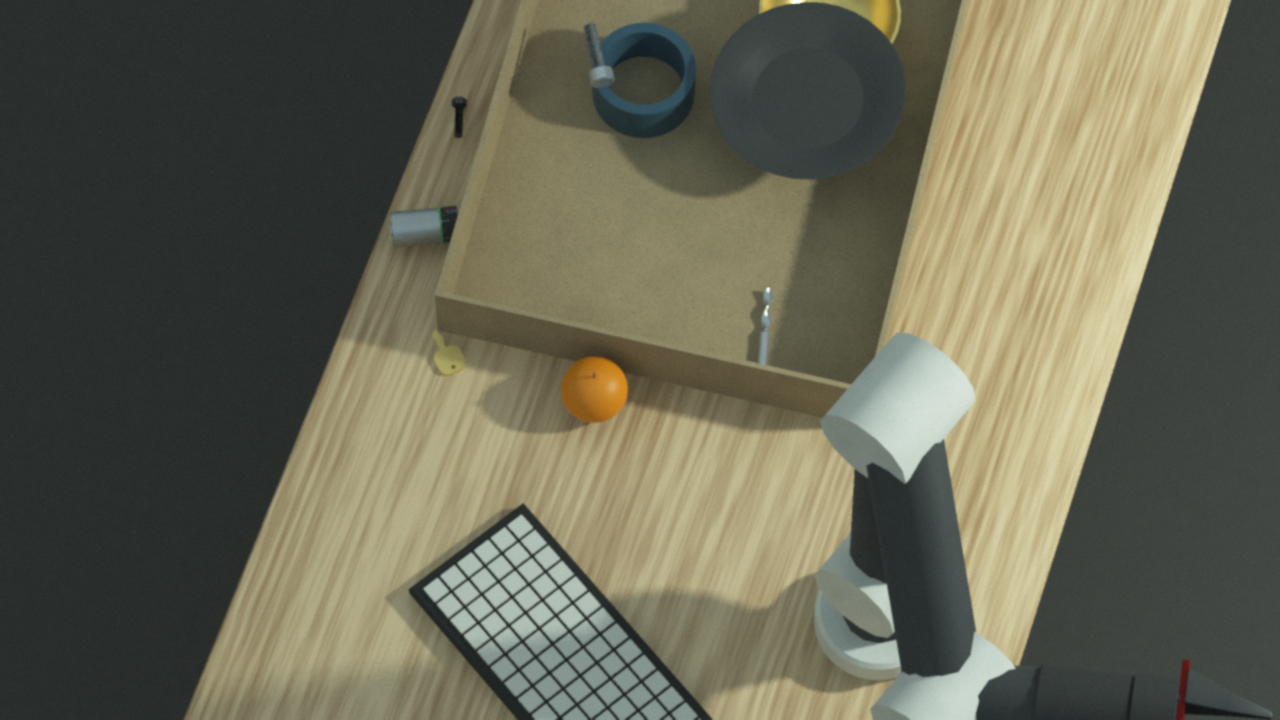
Prompt: Estimate the distance that separates the keyboard at column 547, row 631 and the bolt at column 459, row 108. In centimetres, please.
Response: 53 cm

Prompt: What depth does the camera see pixel column 928, row 630 at? In centimetres, please.
Response: 330 cm

Prompt: Which sits closer to the camera, pixel column 1225, row 334 or the bolt at column 459, row 108, in this frame?
Response: the bolt at column 459, row 108

